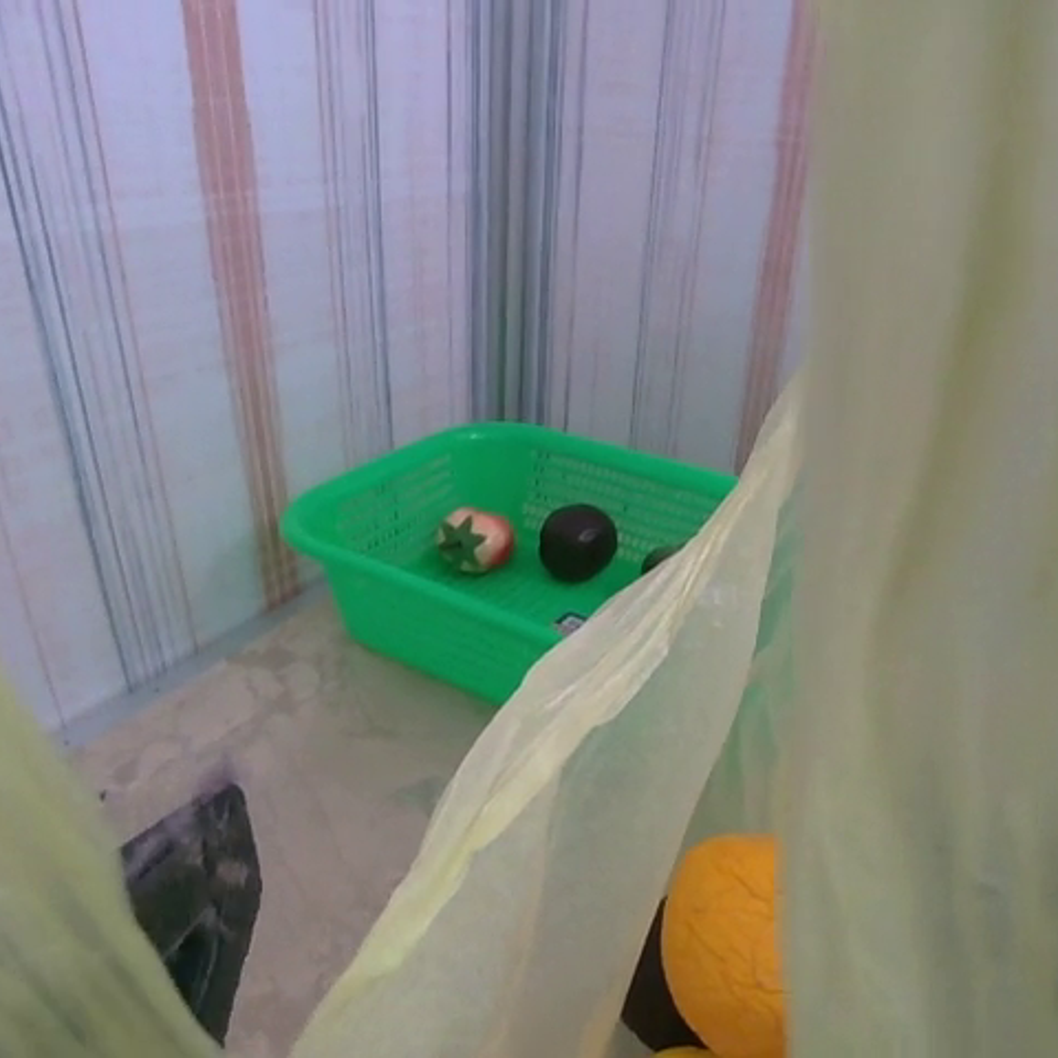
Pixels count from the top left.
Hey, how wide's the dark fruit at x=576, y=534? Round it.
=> 2 inches
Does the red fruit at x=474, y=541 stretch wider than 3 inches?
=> no
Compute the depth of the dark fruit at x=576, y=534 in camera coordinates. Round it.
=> 26 inches
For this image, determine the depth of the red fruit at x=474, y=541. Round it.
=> 27 inches
